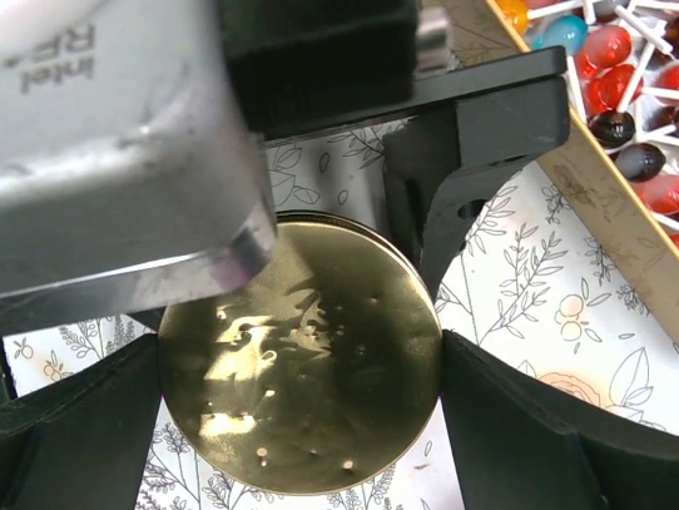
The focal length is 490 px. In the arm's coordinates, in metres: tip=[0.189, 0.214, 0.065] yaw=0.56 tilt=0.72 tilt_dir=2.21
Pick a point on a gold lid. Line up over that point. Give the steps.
Gold lid: pixel (300, 375)
Where the gripper would land: (302, 344)
Error right in the image ≈ 0.000 m
Error up in the image ≈ -0.005 m
Image right, in the arm's axes = (cos(yaw), sin(yaw)) = (cos(0.56), sin(0.56)) = (0.847, 0.531)
Image up, in the arm's axes = (-sin(yaw), cos(yaw)) = (-0.531, 0.847)
Move = error right · image right + error up · image up = 0.000 · (0.847, 0.531) + (-0.005) · (-0.531, 0.847) = (0.003, -0.004) m
Target = tip + move = (0.189, 0.214) + (0.003, -0.004) = (0.192, 0.210) m
Distance to move = √(0.003² + (-0.004)²) = 0.005 m
Already lined up (within 0.02 m)? 0.005 < 0.02, so yes
